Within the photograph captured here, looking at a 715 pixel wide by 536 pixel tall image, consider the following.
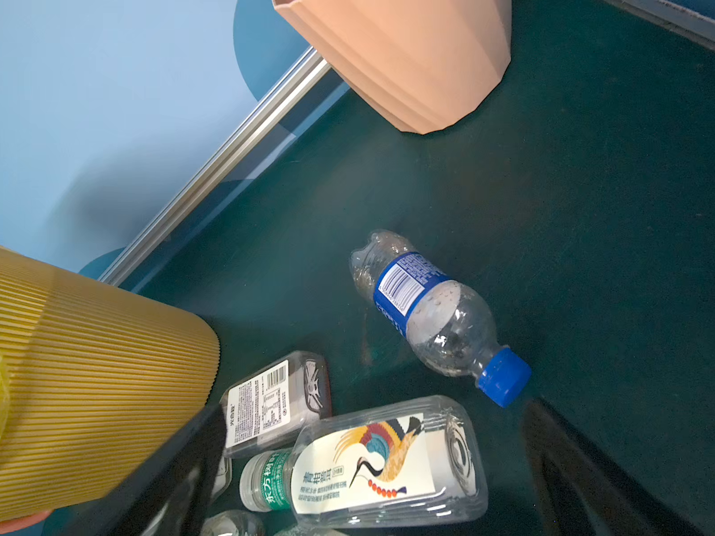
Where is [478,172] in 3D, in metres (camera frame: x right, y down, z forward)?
(0.117, -0.087, 0.283)

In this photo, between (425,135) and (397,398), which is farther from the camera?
(425,135)

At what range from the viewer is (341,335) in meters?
0.324

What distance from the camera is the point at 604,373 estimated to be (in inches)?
7.32

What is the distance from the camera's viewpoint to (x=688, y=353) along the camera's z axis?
16.6 centimetres

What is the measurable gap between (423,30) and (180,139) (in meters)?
0.440

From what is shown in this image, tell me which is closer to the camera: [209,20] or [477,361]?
[477,361]

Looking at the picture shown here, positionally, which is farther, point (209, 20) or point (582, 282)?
point (209, 20)

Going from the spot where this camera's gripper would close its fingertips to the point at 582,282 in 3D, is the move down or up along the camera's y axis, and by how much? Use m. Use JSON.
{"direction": "up", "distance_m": 0.035}

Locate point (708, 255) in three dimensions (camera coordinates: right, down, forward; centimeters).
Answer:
(20.7, -0.7, 17.1)

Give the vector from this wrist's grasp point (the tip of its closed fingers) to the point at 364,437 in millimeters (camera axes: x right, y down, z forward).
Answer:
(4, 62, 112)

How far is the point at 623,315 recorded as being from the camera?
18.8cm

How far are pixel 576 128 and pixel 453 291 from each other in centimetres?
17.2

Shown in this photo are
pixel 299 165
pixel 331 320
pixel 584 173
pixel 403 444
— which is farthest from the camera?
pixel 299 165

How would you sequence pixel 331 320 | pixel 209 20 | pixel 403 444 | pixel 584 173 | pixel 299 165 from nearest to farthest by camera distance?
pixel 403 444, pixel 584 173, pixel 331 320, pixel 209 20, pixel 299 165

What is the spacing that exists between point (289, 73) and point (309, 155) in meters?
0.112

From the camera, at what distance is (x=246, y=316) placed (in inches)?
17.41

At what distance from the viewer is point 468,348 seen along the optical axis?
196 mm

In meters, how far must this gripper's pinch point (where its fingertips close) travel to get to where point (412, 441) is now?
0.109

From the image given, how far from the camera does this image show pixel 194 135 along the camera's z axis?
1.615ft

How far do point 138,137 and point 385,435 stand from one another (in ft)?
1.801

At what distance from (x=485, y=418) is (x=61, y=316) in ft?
1.334

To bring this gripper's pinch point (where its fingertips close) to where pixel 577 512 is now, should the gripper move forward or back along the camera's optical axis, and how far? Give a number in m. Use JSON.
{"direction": "back", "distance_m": 0.018}

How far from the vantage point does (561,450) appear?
7.7 centimetres

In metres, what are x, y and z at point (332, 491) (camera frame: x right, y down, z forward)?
(-0.016, 0.138, 0.210)

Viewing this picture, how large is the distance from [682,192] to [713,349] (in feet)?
0.303

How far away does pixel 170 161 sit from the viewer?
51.8 cm
